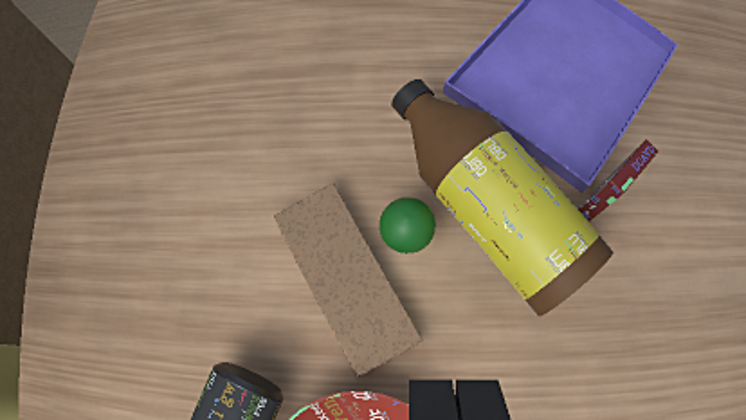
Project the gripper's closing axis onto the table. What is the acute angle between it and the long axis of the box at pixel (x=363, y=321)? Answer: Approx. 59 degrees
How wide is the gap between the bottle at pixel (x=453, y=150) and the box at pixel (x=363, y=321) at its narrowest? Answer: Approx. 5.6 centimetres
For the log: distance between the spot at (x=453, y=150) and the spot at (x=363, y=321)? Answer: Approx. 13.0 centimetres
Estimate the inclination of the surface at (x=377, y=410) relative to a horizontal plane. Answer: Approx. 51 degrees
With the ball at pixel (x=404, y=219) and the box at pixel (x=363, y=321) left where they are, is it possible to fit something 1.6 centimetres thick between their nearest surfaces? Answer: No
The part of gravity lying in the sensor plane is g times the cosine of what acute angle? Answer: Approx. 72 degrees
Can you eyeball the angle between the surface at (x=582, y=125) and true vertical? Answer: Approx. 90 degrees
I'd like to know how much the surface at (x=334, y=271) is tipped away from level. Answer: Approx. 0 degrees
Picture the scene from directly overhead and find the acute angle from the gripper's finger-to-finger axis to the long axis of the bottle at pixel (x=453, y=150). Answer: Approx. 50 degrees
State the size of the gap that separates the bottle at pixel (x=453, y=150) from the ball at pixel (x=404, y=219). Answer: Approx. 0.9 centimetres
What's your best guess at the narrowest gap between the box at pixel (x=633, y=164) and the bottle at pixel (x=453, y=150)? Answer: Approx. 0.8 centimetres
